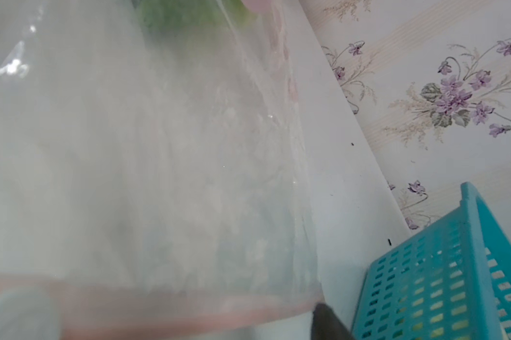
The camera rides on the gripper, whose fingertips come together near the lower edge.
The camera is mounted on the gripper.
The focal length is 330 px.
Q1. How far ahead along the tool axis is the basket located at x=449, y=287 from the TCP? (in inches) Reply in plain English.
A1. For the fingertips to be even with the basket located at x=449, y=287, the arm must advance 3.1 in.

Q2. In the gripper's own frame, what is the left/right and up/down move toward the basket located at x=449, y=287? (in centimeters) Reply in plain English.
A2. To line the gripper up with the basket located at x=449, y=287 in its own frame, it should move 14.5 cm to the right and 7.7 cm down.

